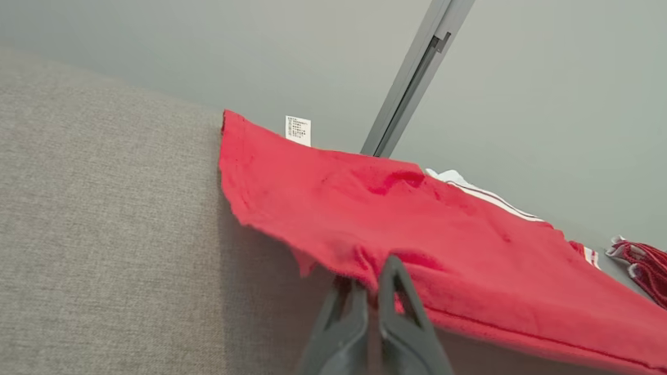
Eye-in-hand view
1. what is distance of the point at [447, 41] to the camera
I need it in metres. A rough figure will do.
0.68 m.
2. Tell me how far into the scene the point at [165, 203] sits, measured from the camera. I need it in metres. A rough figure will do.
0.25 m.
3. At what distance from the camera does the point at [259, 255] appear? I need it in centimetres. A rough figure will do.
24 cm.
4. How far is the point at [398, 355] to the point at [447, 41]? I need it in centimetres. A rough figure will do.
70 cm.
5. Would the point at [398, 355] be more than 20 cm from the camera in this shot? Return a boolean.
False
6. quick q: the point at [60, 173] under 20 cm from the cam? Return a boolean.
False
